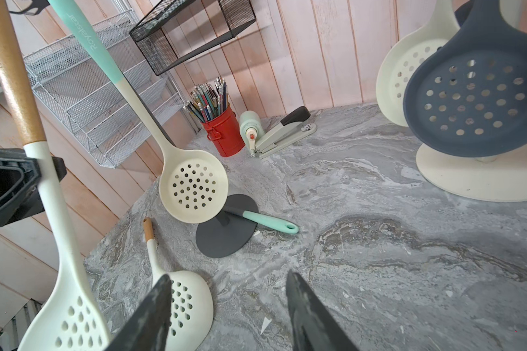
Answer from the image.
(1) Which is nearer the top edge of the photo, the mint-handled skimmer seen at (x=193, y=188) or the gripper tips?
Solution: the mint-handled skimmer seen at (x=193, y=188)
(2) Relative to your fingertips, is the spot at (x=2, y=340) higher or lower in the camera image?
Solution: lower
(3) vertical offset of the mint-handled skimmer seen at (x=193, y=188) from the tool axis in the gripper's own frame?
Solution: 97 millimeters down
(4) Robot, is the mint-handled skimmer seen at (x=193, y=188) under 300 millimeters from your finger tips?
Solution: yes
